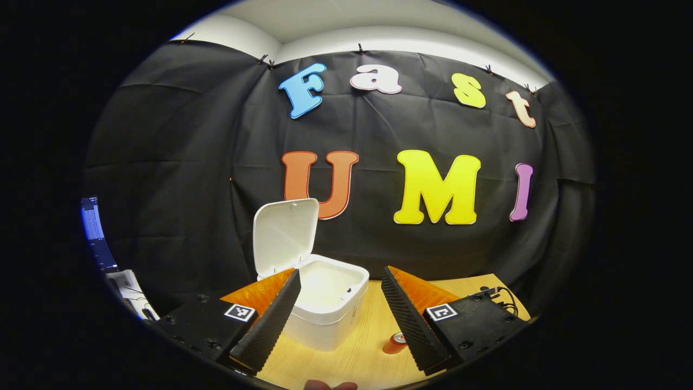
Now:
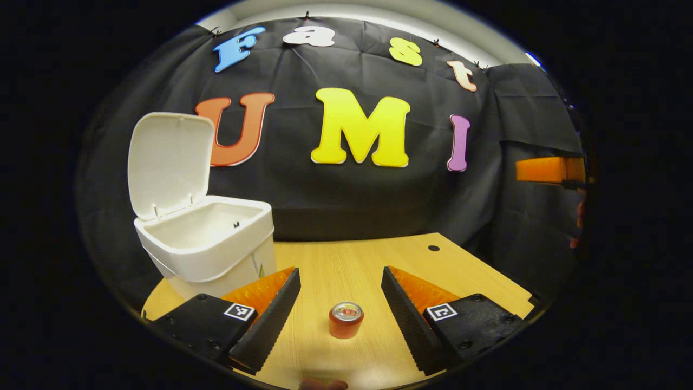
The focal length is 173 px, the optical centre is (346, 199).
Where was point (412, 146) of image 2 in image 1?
[480, 203]
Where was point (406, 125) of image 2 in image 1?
[476, 183]
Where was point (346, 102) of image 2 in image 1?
[424, 165]
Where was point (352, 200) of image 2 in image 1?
[426, 252]
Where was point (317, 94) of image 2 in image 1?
[398, 157]
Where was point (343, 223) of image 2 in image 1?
[415, 270]
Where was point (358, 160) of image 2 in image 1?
[433, 221]
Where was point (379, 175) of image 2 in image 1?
[450, 232]
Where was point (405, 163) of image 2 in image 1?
[473, 220]
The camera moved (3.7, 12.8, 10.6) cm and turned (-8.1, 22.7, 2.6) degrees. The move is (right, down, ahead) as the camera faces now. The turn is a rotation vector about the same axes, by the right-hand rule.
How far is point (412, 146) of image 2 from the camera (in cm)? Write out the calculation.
Same point in image 1: (480, 203)
Lens distortion: too large to triangulate
Depth by eye ≈ 56.5 cm
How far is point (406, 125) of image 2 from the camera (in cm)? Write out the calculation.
Same point in image 1: (476, 183)
Lens distortion: too large to triangulate
Depth by eye ≈ 54.5 cm
